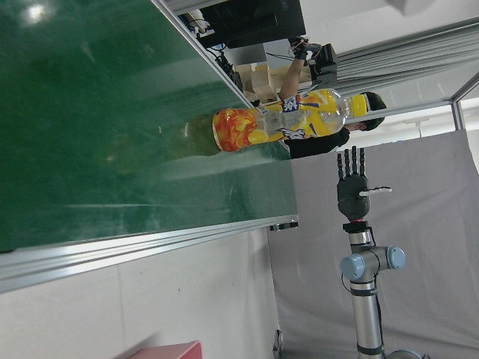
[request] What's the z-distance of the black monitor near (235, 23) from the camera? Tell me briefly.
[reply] Roughly 1147 millimeters.
